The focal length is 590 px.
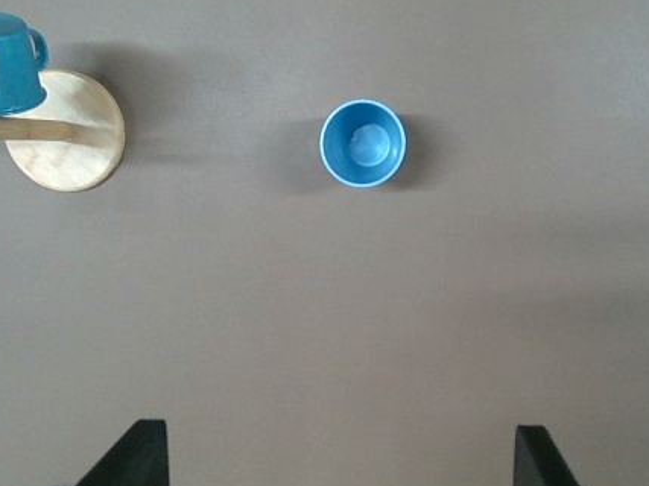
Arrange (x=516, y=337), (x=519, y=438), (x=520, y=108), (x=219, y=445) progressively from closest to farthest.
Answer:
(x=519, y=438) → (x=520, y=108) → (x=516, y=337) → (x=219, y=445)

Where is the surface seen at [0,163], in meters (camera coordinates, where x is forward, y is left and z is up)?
(0.688, 0.359, 0.089)

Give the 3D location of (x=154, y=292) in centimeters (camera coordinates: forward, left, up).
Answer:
(69.3, 19.2, -5.6)

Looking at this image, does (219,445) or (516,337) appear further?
(219,445)

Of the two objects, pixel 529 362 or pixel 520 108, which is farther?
pixel 529 362

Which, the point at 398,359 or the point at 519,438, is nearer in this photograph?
the point at 519,438

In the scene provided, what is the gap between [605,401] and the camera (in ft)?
2.14

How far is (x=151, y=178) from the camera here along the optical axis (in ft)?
2.20

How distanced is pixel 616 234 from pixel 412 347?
258 mm

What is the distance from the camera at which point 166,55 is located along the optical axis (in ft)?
2.12

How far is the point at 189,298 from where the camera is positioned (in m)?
0.69

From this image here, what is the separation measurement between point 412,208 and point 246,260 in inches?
7.65

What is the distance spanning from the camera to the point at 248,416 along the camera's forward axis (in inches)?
27.78

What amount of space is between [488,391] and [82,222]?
50.0 cm

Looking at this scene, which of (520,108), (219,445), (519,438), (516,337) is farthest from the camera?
(219,445)

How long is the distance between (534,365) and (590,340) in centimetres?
6.9

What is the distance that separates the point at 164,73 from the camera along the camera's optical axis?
649 mm

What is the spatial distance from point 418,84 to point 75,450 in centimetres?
59.1

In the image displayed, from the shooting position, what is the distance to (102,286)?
699 millimetres

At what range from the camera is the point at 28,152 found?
669 mm

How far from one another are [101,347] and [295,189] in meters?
0.30

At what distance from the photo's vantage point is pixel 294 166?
0.65 metres

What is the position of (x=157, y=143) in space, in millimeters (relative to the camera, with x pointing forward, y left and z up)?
(663, 181, 109)
